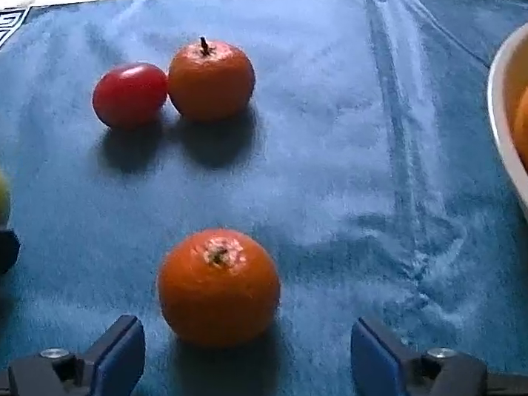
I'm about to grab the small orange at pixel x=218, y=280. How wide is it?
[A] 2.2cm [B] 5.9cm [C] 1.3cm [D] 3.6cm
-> [D] 3.6cm
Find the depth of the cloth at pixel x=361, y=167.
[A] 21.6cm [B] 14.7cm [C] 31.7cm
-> [A] 21.6cm
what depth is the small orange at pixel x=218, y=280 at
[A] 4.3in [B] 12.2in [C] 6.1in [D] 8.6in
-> [C] 6.1in
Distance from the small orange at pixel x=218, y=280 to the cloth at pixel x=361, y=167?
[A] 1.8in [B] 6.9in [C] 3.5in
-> [C] 3.5in
